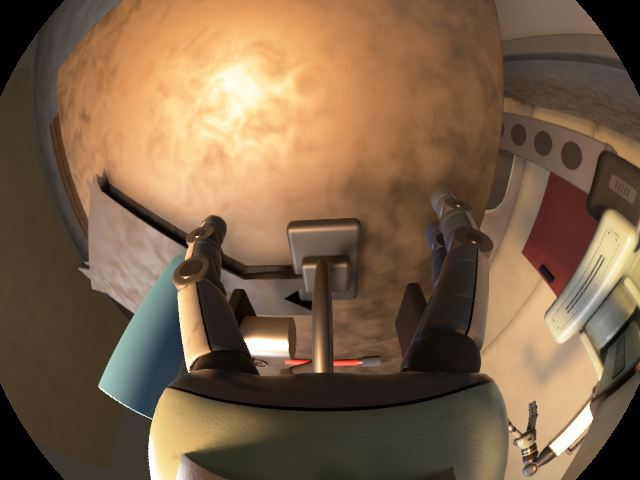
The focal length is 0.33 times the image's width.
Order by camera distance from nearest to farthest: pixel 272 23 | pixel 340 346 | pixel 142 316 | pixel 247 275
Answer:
pixel 272 23
pixel 142 316
pixel 247 275
pixel 340 346

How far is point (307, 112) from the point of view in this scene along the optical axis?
246 mm

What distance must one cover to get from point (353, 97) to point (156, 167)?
1.129 ft

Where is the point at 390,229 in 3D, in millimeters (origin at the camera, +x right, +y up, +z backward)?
(120, 18, -347)

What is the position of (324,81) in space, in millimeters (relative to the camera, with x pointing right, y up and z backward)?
(6, 206, -221)

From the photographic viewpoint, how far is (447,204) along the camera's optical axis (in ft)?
0.304

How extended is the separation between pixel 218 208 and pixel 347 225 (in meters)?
0.218

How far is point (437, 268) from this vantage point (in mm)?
94

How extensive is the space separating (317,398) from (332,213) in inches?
12.34

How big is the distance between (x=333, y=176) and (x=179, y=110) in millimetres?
268

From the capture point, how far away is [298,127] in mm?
258

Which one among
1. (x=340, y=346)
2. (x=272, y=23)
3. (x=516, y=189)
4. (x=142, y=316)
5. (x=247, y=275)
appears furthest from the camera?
(x=516, y=189)

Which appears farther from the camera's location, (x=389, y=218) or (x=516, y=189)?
(x=516, y=189)

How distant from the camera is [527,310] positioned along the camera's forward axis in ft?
3.263

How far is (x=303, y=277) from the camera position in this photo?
34.9 centimetres

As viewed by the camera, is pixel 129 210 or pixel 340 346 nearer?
pixel 129 210

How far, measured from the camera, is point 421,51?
7.17 inches

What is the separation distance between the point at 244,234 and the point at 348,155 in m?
0.221

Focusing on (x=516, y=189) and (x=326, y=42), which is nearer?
(x=326, y=42)

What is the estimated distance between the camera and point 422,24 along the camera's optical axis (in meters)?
0.155

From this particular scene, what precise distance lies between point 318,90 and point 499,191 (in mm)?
1120

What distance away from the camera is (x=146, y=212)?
0.325m

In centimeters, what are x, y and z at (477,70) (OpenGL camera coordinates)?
(23.8, 25.6, -18.0)
